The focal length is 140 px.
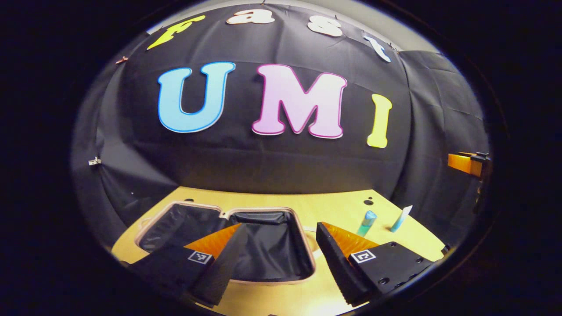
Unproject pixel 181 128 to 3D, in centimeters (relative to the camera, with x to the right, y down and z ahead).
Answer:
(-37.9, -14.2, 43.1)

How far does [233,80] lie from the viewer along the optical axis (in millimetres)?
414

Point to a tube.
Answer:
[401, 218]

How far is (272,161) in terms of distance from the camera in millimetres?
562

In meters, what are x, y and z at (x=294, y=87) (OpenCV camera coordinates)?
(0.053, -0.307, 0.449)

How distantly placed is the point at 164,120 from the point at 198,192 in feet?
1.41

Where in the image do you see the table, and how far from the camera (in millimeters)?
(342, 206), 577 millimeters

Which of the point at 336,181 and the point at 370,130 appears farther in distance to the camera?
the point at 336,181

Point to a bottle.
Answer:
(366, 222)

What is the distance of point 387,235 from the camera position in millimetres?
346

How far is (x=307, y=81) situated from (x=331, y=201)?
24.05 inches

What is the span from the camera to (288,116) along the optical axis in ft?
1.60

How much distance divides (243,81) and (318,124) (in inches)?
13.35

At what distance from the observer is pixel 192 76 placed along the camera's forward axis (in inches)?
14.53

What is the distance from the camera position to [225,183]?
0.61m

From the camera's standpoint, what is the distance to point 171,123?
1.351 ft

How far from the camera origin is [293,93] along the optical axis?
0.46 meters

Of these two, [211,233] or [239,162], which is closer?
[211,233]

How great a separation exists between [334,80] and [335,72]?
5.4 cm
